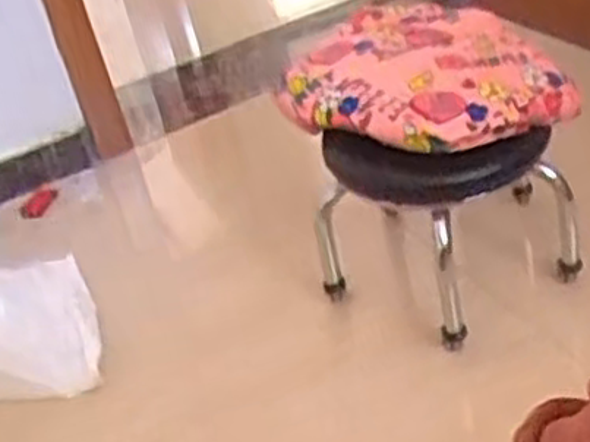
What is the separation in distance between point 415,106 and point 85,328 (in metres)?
0.656

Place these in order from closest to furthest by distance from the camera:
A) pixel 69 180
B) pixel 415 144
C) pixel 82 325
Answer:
pixel 415 144, pixel 82 325, pixel 69 180

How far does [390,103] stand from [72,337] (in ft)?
2.075

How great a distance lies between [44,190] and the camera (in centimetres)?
206.0

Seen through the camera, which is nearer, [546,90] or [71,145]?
[546,90]

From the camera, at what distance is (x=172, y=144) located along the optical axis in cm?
213.9

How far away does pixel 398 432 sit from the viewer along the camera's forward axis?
1.386 m

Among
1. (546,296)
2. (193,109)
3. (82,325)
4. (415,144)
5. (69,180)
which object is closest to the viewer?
(415,144)

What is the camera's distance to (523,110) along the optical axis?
1.251m

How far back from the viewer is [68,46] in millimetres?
2315

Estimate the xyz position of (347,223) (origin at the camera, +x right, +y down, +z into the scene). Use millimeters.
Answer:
(81, 3, 1543)

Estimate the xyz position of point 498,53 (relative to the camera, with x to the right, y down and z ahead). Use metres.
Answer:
(0.274, -0.226, 1.332)

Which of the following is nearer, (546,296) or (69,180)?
(546,296)

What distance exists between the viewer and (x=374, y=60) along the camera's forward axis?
1325 millimetres

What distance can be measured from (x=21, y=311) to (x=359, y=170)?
0.580m

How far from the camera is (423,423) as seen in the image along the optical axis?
1387 millimetres

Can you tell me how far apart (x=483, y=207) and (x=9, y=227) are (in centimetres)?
102.9

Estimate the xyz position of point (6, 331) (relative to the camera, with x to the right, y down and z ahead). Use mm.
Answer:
(-412, 158, 1542)

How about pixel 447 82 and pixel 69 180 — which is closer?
pixel 447 82

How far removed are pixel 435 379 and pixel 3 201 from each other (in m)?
1.025

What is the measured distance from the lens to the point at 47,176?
209.0 cm

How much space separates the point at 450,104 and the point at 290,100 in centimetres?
26.0

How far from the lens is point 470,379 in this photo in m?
1.395
